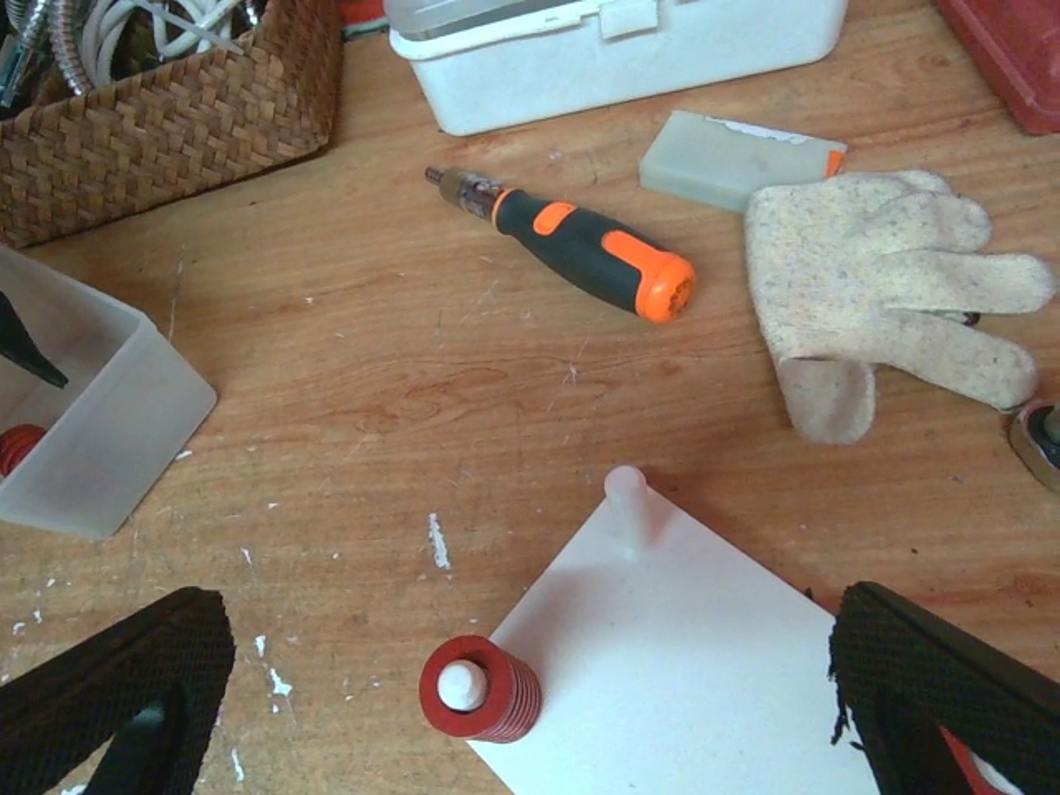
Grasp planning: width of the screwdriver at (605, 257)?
About 3.1 centimetres across.

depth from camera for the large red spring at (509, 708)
The camera is 19.3 centimetres from the large red spring at (509, 708).

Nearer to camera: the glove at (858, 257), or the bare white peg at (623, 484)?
The bare white peg is closest.

